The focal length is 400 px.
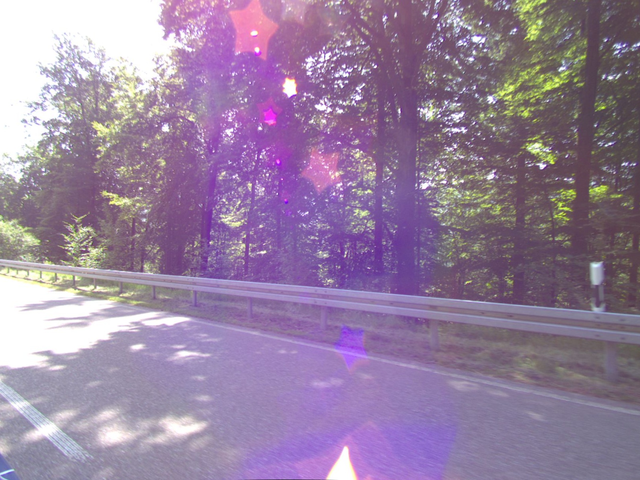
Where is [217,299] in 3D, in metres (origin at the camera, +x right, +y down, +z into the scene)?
(-2.93, 1.64, 11.28)

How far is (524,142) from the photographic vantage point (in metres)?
17.2

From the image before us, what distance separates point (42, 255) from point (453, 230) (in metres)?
47.3

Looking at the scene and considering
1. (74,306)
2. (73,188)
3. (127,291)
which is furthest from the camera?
(73,188)

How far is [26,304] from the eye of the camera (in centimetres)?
1001

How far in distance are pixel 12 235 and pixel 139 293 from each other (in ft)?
180

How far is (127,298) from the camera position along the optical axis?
11050mm

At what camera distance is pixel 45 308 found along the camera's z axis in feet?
30.2

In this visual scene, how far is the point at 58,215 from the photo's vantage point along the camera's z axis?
4616 cm

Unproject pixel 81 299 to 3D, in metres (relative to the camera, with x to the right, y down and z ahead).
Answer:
(-6.86, 1.68, 11.05)

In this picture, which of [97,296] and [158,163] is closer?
[97,296]

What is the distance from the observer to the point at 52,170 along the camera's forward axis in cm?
4737

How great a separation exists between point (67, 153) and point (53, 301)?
46.4 metres

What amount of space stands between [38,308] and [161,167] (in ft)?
74.8

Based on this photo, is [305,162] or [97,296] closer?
[97,296]

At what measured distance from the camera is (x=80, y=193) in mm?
49401

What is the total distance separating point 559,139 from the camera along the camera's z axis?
659 inches

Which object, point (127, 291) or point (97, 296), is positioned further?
point (127, 291)

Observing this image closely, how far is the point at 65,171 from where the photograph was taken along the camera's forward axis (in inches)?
1920

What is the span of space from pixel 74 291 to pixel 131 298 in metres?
3.62

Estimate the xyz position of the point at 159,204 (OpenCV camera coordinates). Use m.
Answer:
(-11.96, -2.55, 28.87)

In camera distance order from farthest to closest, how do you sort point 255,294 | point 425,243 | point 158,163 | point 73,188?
point 73,188
point 158,163
point 425,243
point 255,294

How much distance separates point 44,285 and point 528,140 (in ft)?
64.3
